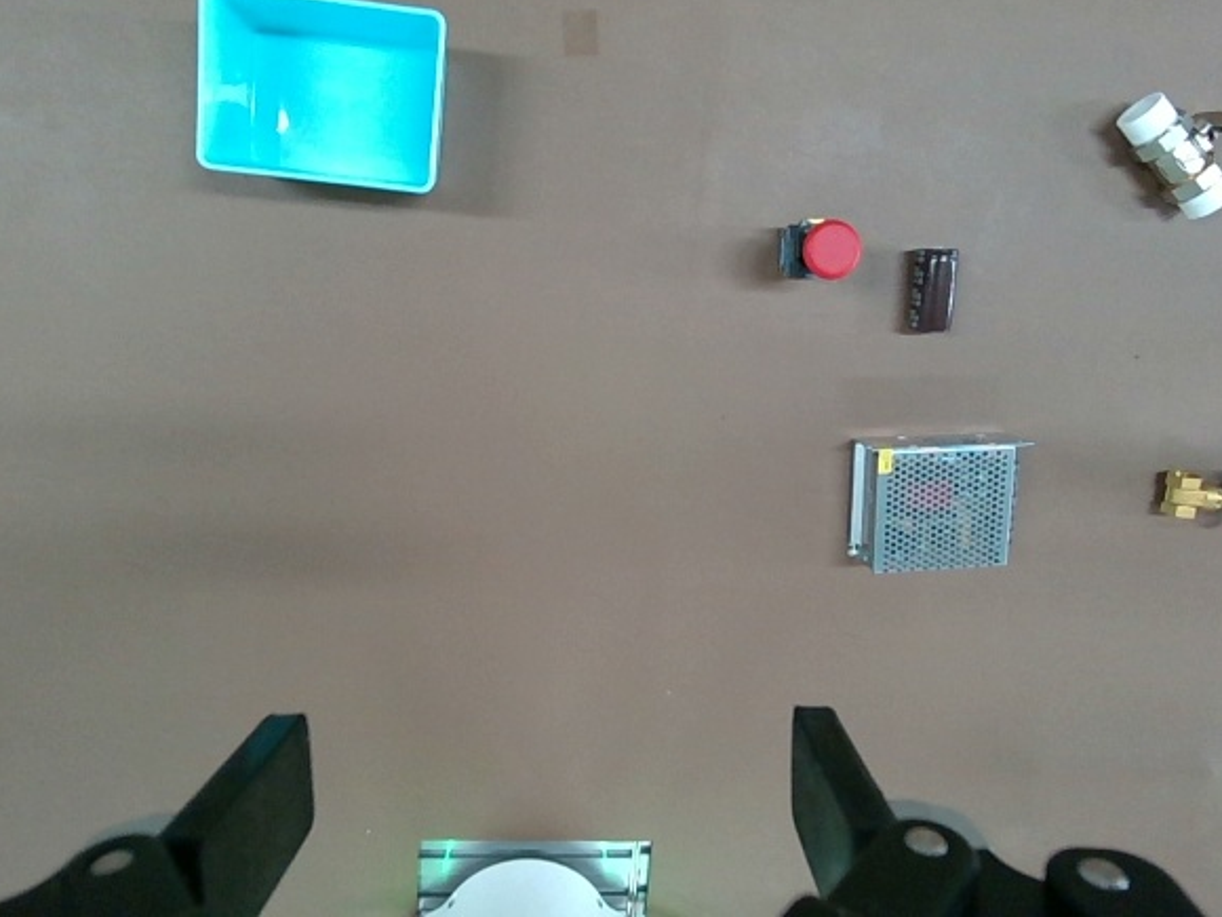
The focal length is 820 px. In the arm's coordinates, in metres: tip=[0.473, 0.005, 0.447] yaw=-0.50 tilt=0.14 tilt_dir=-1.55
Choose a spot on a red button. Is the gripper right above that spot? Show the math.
Red button: pixel (833, 247)
Spot straight below the gripper: (549, 377)
Gap right in the picture ≈ 0.187 m
Gap up in the picture ≈ 0.091 m
Picture right, in the arm's axes = (cos(yaw), sin(yaw)) = (cos(-0.50), sin(-0.50)) = (0.878, -0.479)
Picture up, in the arm's axes = (-sin(yaw), cos(yaw)) = (0.479, 0.878)
Move = gap right × picture right + gap up × picture up = 0.187 × (0.878, -0.479) + 0.091 × (0.479, 0.878) = (0.208, -0.010) m
Target = tip + move = (0.473, 0.005) + (0.208, -0.010) = (0.681, -0.005) m
Length of the move = √(0.208² + (-0.010)²) = 0.208 m
Lined up (within 0.02 m)? 0.208 ≥ 0.02, so no
